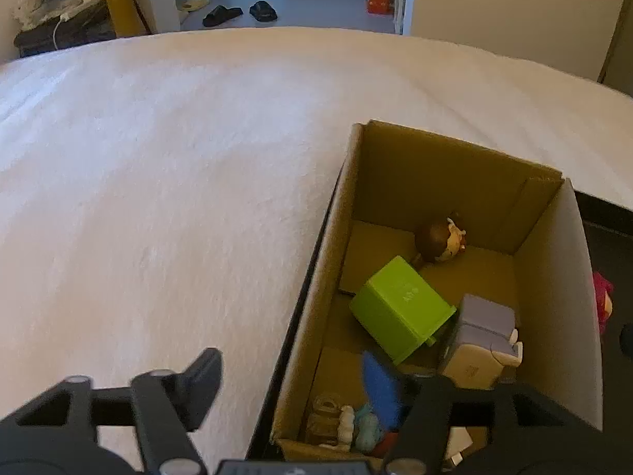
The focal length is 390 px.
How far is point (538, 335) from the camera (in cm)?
21.0
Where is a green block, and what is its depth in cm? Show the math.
Pixel: (400, 310)
Endpoints: (367, 281), (431, 342)
Span in the image = √((431 - 367)² + (342 - 281)²) = 88 px
Actual span ≈ 4.9 cm
Depth = focal length × actual span / span in the image = 390 × 4.9 / 88 = 21.7 cm
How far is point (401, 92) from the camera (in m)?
0.437
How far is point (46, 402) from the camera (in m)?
0.077
